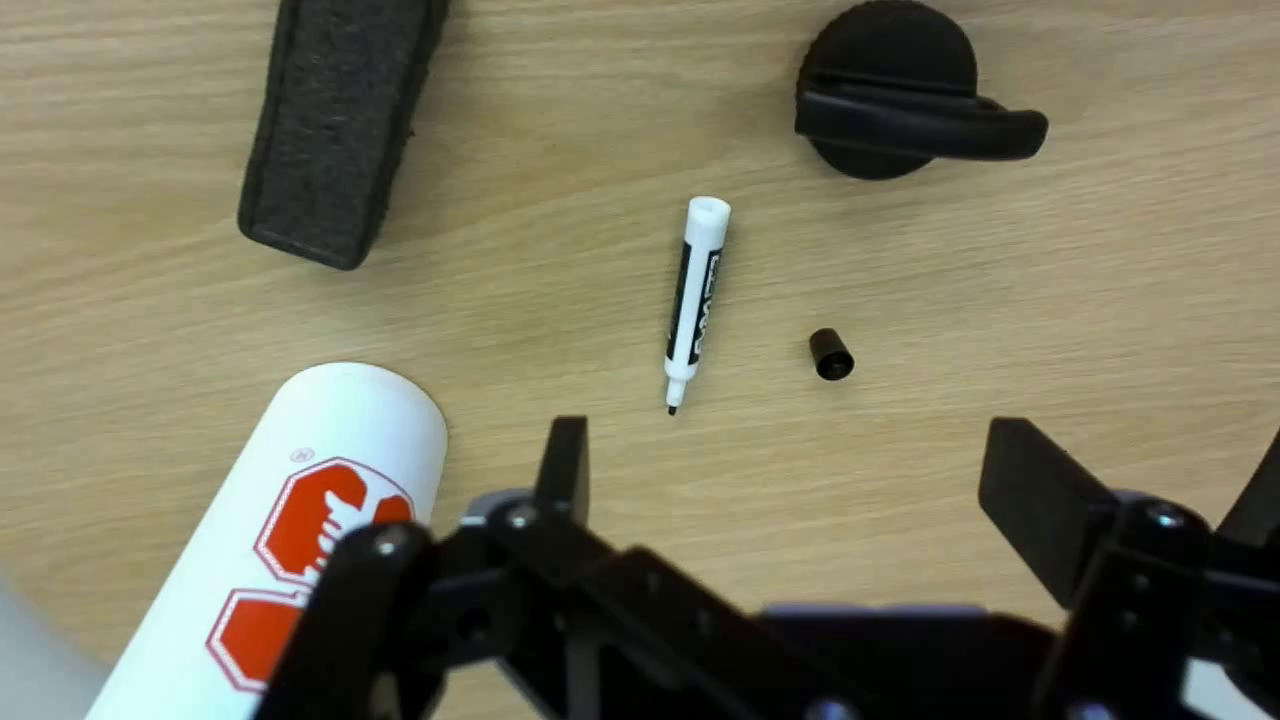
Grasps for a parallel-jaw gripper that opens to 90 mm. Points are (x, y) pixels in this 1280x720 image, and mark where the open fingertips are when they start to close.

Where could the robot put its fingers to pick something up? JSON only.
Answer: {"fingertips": [[775, 333], [876, 357]]}

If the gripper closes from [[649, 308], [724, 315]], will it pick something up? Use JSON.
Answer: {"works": true}

